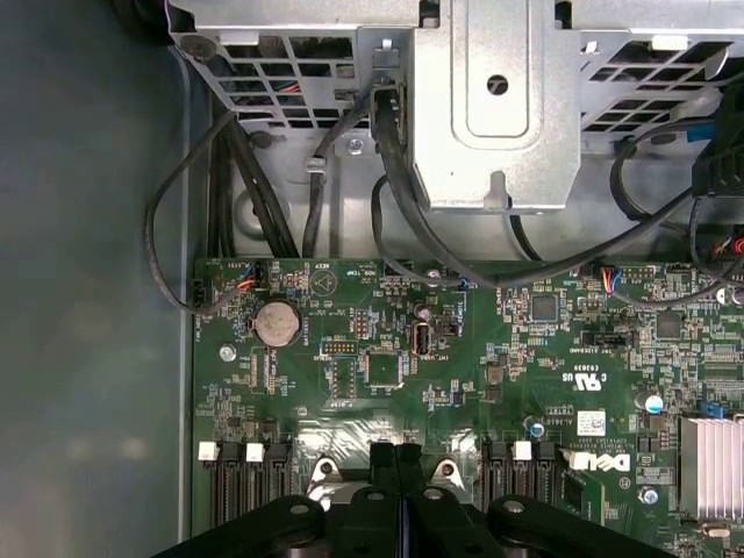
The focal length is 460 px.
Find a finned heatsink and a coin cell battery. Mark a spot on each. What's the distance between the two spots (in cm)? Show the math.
Finned heatsink: at (712, 466), depth ≈ 20.0 cm
Coin cell battery: at (277, 324), depth ≈ 20.7 cm
Offset in the image plane ≈ 20.2 cm
Depth offset = 20.7 - 20.0 = 0.7 cm
Straight-line distance = √(offset in the image plane² + depth offset²) = √(20.2² + 0.7²) = 20.2 cm
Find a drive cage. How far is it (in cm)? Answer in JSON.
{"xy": [500, 105], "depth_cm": 13.2}
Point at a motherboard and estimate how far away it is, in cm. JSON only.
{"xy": [465, 372], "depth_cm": 21.2}
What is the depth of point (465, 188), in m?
0.132
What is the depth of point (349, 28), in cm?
13.6
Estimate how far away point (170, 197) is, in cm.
19.2
